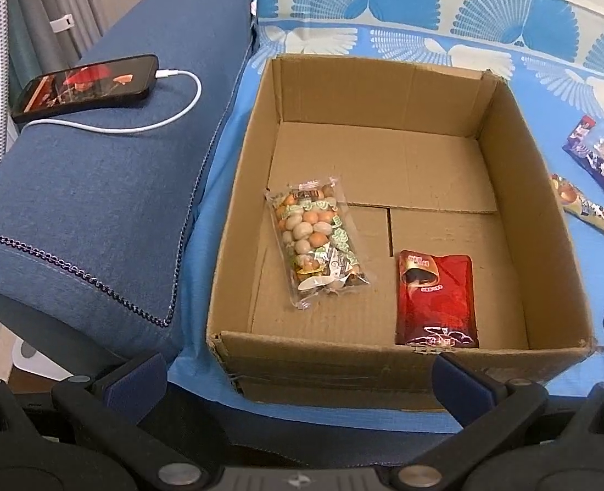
Depth to the point at (452,340), please.

around 0.343 m

What distance is the point at (596,136) from the camera at?

around 0.541 m

How much more depth does the point at (428,151) have than the point at (420,470)?

around 0.430 m

Which object, the point at (495,133) or the point at (40,320), has more distance to the camera?

the point at (495,133)

Would you say the point at (68,307) sits under 0.2 m away from the camera? Write 1 for yes and 0 for no.

0

Compute the norm of the vector from the point at (495,133) to the point at (452,340).

around 0.265 m

